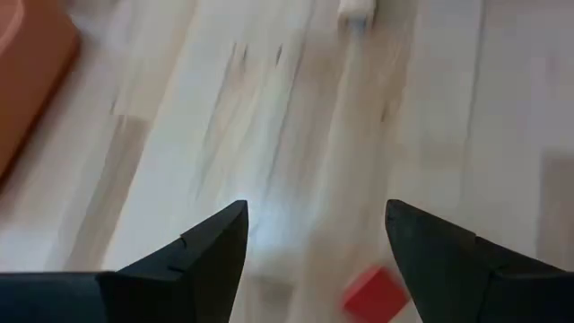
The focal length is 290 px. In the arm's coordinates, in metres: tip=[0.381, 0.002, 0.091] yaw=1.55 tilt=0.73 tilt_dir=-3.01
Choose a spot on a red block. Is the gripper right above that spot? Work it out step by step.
Red block: pixel (375, 294)
Going straight down, the gripper lands at: (323, 239)
Gap right in the picture ≈ 0.030 m
Gap up in the picture ≈ -0.032 m
Picture right, in the arm's axes = (cos(yaw), sin(yaw)) = (cos(1.55), sin(1.55)) = (0.021, 1.000)
Picture up, in the arm's axes = (-sin(yaw), cos(yaw)) = (-1.000, 0.021)
Move = gap right · picture right + gap up · picture up = 0.030 · (0.021, 1.000) + (-0.032) · (-1.000, 0.021) = (0.033, 0.029) m
New position = tip + move = (0.381, 0.002) + (0.033, 0.029) = (0.414, 0.031) m
Distance to move = √(0.033² + 0.029²) = 0.044 m
Lined up (within 0.02 m)? 0.044 ≥ 0.02, so no
